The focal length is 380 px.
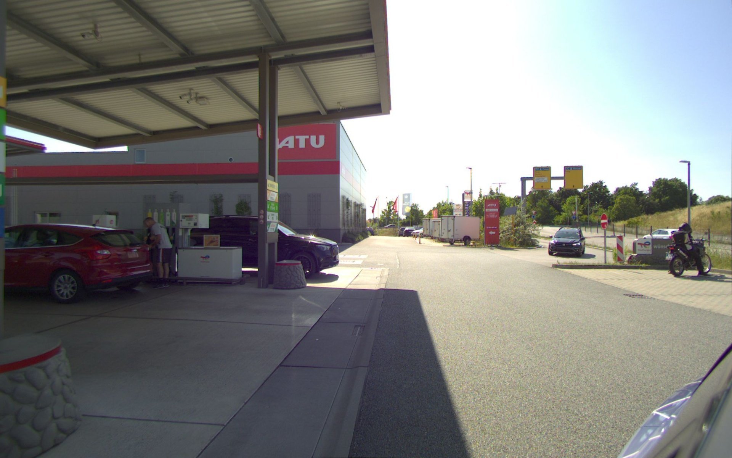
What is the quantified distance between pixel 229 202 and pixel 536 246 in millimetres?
23774

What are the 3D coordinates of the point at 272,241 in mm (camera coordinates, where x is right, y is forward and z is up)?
(-2255, 9647, -422)

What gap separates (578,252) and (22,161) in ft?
140

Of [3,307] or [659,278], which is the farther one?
[659,278]

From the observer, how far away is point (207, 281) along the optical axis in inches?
373

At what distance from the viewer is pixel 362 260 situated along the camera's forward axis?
56.1ft

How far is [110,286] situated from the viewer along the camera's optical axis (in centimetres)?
747

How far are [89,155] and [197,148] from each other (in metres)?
9.38

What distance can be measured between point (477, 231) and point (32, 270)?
2993 cm

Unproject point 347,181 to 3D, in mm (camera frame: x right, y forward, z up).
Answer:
(-1169, 33914, 3716)

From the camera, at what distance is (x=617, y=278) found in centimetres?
1146

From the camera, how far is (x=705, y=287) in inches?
387

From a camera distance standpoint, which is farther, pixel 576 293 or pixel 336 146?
pixel 336 146

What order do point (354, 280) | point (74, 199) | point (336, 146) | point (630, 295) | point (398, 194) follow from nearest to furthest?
point (630, 295) → point (354, 280) → point (336, 146) → point (74, 199) → point (398, 194)

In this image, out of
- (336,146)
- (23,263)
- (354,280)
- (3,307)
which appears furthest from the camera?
(336,146)

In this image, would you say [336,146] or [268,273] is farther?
[336,146]

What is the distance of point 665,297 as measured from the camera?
8.73 metres

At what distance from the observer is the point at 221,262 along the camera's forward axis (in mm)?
9464

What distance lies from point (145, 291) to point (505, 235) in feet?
96.8

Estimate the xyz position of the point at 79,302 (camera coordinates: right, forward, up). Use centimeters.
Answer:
(-535, 717, -141)

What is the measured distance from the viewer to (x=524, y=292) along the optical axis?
29.7ft

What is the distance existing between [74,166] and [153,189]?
23.5ft

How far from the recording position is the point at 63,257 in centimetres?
710
